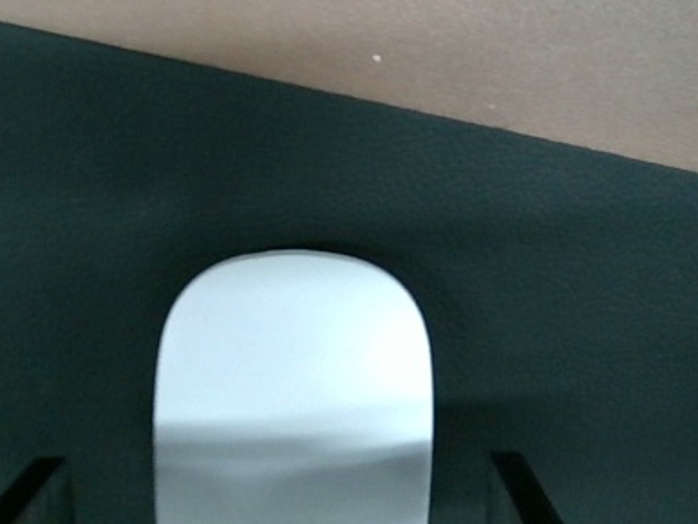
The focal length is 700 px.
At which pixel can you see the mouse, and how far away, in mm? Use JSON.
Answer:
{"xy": [293, 439], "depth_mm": 148}

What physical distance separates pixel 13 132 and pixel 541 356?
128 millimetres

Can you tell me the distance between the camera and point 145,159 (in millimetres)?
147

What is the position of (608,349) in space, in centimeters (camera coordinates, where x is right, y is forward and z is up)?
(6.1, 16.8, -2.0)

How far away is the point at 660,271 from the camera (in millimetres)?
162

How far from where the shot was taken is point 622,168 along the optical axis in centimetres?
15.3

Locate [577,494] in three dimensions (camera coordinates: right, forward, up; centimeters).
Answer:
(5.7, 18.2, -5.8)

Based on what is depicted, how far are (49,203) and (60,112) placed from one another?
20 mm

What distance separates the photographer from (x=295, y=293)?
0.144 metres

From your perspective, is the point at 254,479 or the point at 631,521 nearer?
the point at 254,479

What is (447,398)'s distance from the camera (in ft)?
0.560

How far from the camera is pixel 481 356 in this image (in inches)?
6.59

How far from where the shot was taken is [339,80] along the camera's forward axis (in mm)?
144

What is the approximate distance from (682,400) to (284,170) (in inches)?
4.36

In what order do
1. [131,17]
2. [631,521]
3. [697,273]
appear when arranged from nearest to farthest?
1. [131,17]
2. [697,273]
3. [631,521]

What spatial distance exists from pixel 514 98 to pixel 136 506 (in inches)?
5.26

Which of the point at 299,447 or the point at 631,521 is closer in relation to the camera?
the point at 299,447

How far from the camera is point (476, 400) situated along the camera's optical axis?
17.1 cm
